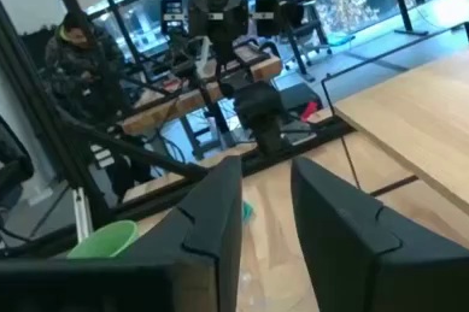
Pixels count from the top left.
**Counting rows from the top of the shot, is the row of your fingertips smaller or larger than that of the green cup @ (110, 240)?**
Smaller

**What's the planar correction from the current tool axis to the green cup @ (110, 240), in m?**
Left by 0.169 m / down by 0.266 m

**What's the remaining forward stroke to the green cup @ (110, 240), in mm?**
296 mm

